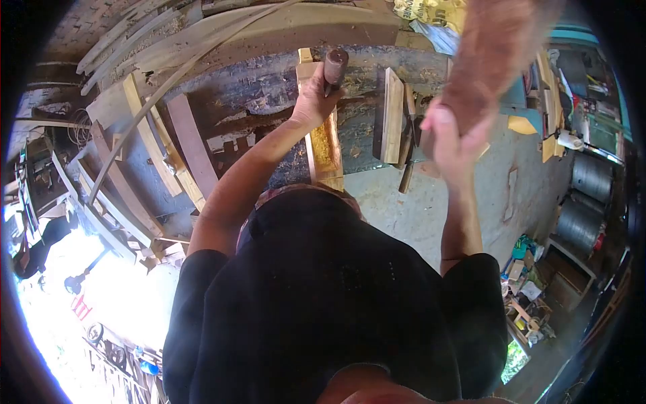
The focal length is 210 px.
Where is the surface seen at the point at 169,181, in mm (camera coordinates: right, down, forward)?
(-474, -66, 509)

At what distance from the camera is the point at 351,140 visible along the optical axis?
57.6 cm

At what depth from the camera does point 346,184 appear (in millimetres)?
1320

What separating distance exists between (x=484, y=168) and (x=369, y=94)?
1676 mm

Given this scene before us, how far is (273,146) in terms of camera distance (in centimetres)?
29.6

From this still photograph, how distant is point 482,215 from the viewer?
170.3 cm

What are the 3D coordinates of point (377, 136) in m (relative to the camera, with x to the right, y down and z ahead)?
(0.162, -0.197, 0.580)

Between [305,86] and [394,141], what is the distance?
0.35 metres

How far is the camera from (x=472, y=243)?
0.27m

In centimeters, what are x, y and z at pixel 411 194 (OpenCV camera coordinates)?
(65.5, -6.0, 143.7)

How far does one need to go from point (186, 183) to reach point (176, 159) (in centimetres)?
8.3

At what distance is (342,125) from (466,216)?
422 millimetres

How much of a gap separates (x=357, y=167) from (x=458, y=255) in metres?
0.39

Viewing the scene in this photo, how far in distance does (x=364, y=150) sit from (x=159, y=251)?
1.65m

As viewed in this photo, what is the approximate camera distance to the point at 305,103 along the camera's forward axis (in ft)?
1.01

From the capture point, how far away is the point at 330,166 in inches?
21.75

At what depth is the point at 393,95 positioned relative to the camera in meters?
0.51

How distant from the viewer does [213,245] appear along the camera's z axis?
0.23 meters
